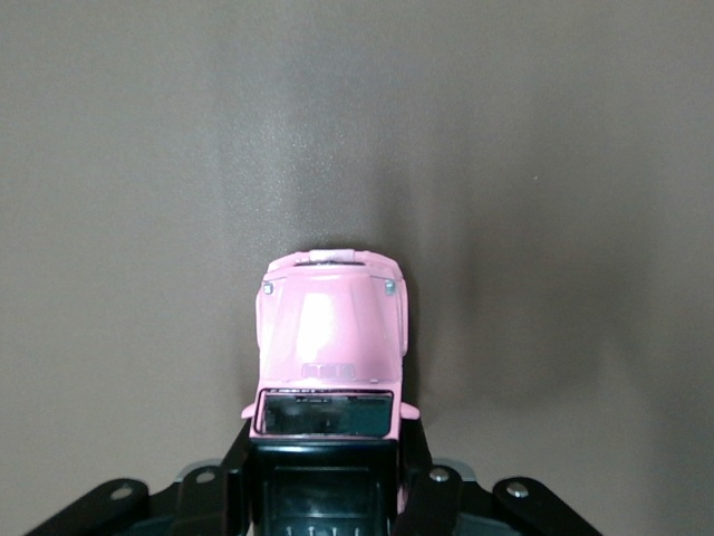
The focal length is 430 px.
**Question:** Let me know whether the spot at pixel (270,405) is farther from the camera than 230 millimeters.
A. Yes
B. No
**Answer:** B

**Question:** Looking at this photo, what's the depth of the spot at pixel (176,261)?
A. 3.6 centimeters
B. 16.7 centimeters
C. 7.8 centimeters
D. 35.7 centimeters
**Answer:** B

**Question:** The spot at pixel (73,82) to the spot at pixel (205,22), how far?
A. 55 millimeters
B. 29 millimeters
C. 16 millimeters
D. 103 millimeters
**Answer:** A

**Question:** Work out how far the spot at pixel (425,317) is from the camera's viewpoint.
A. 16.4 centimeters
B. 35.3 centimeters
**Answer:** A

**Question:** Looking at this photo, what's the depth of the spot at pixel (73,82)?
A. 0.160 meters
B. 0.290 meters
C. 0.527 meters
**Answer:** A

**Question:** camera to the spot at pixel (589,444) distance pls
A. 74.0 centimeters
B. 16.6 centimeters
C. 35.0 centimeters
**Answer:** B

